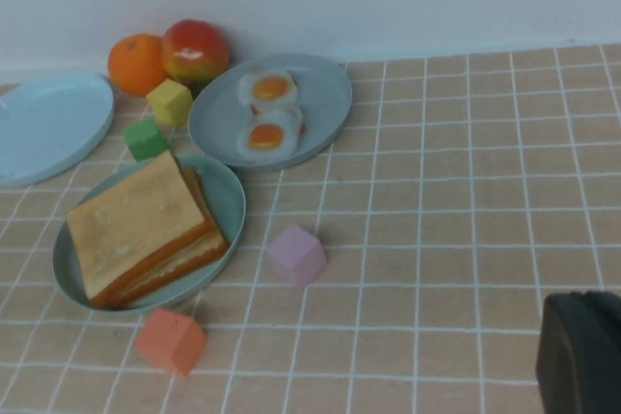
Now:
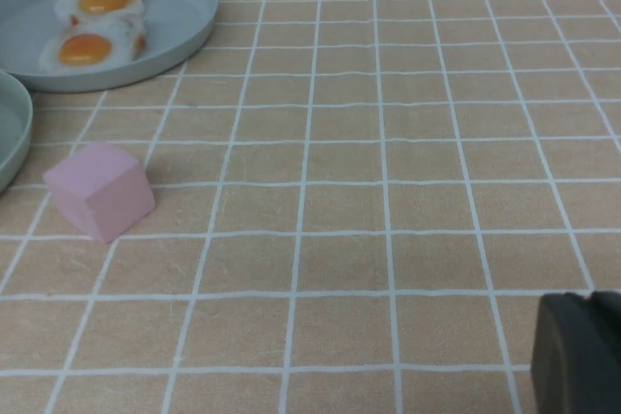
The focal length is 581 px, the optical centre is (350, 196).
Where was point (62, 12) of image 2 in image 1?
[243, 100]
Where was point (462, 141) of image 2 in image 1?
[530, 211]
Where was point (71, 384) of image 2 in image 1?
[296, 382]
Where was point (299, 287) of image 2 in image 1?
[419, 324]
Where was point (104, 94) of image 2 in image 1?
[282, 172]
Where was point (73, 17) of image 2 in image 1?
[252, 106]
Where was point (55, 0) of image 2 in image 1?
[237, 90]
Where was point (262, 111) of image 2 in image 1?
[388, 185]
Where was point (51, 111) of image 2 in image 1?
[250, 187]
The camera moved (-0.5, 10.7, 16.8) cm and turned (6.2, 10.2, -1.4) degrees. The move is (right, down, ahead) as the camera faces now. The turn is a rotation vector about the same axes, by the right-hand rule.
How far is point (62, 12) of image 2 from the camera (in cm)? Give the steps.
Match in image 1: (243, 100)
Lens distortion: small
Corrected for the turn = (243, 100) rotated by (-6.2, -10.2, 1.4) degrees = (135, 157)
Shift in y = 157 - 12 = 145 px
Pixels from centre = 157 - 196 = -39 px
Depth = (focal length * move down - pixels from centre * move ahead) / shift = (581 * 10.7 - (-39) * 16.8) / 145 = (6216.7 - (-655.2)) / 145 = 6871.9 / 145 = 47.4 cm
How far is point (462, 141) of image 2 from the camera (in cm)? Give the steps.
Match in image 1: (530, 211)
Lens distortion: small
Corrected for the turn = (530, 211) rotated by (-6.2, -10.2, 1.4) degrees = (421, 276)
Shift in y = 276 - 141 = 135 px
Pixels from centre = 276 - 196 = 80 px
Depth = (focal length * move down - pixels from centre * move ahead) / shift = (581 * 10.7 - 80 * 16.8) / 135 = (6216.7 - 1344) / 135 = 4872.7 / 135 = 36.1 cm
